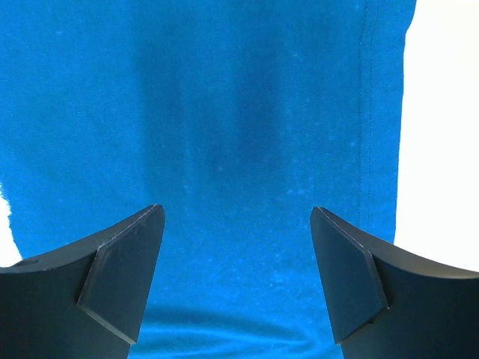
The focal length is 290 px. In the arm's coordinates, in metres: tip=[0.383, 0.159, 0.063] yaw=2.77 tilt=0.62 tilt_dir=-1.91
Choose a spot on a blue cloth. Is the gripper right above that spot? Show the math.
Blue cloth: pixel (240, 115)
Spot straight below the gripper: (238, 187)
Error right in the picture ≈ 0.002 m
Error up in the picture ≈ 0.048 m
Picture right, in the arm's axes = (cos(yaw), sin(yaw)) = (cos(2.77), sin(2.77)) = (-0.932, 0.363)
Picture up, in the arm's axes = (-sin(yaw), cos(yaw)) = (-0.363, -0.932)
Move = error right × picture right + error up × picture up = 0.002 × (-0.932, 0.363) + 0.048 × (-0.363, -0.932) = (-0.019, -0.044) m
Goal = tip + move = (0.383, 0.159) + (-0.019, -0.044) = (0.364, 0.115) m
Distance to move = √((-0.019)² + (-0.044)²) = 0.048 m
Lined up (within 0.02 m)? 0.048 ≥ 0.02, so no
